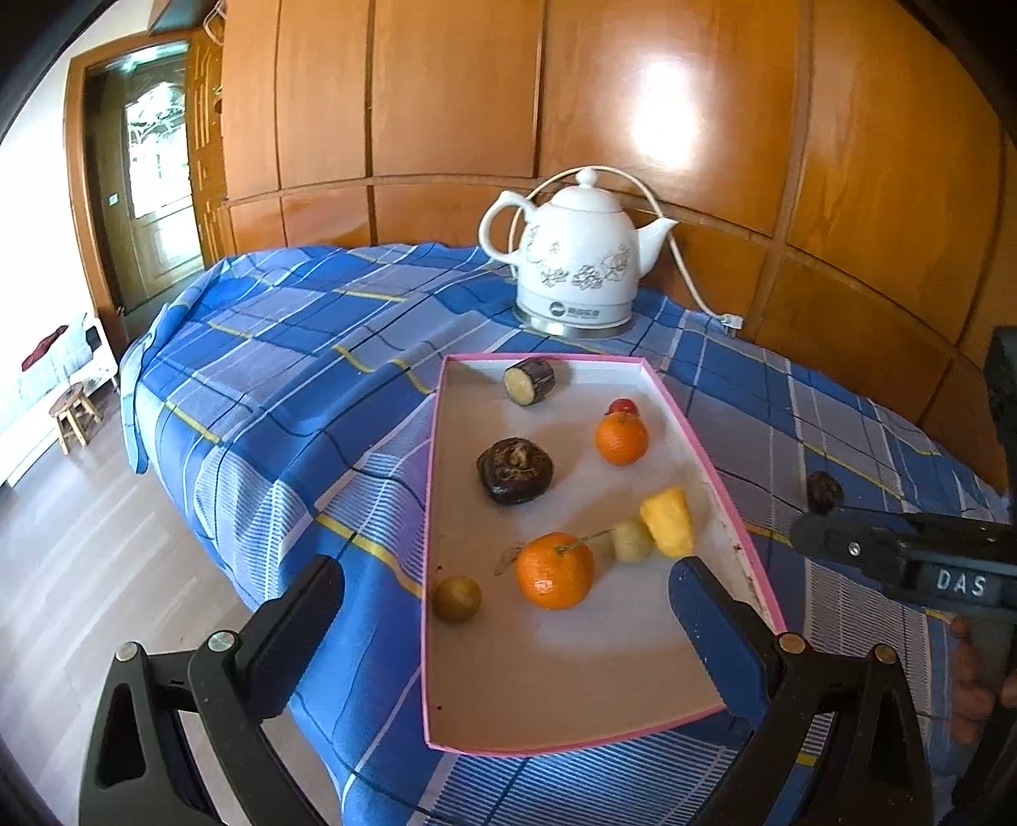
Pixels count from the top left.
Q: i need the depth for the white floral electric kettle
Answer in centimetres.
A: 38.1 centimetres, roughly.
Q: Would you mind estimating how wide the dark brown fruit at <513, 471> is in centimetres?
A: About 4.8 centimetres, judging by the image.
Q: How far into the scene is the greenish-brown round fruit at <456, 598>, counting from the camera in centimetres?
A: The greenish-brown round fruit at <456, 598> sits about 18.1 centimetres away.
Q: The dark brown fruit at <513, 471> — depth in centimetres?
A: The dark brown fruit at <513, 471> sits about 24.2 centimetres away.
